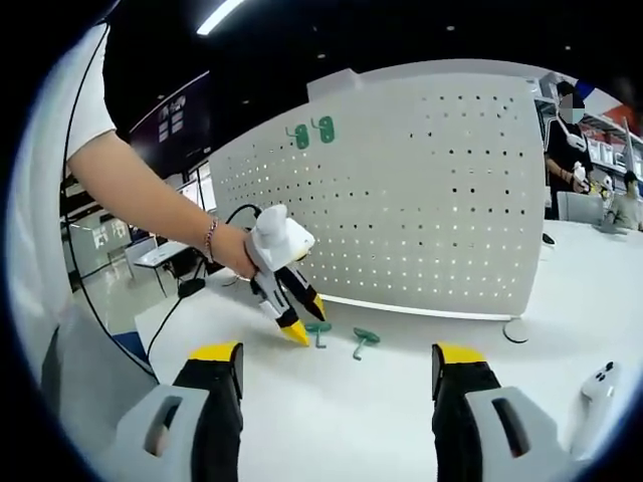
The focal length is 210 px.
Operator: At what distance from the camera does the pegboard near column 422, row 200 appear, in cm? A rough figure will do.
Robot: 27
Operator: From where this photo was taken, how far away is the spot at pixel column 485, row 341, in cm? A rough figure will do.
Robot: 23
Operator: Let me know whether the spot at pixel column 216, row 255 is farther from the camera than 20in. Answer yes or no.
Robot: no
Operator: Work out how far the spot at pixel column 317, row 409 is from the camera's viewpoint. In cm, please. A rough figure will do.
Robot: 19
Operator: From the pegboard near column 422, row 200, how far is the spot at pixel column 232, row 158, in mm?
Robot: 427
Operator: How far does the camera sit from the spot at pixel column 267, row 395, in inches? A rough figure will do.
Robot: 8
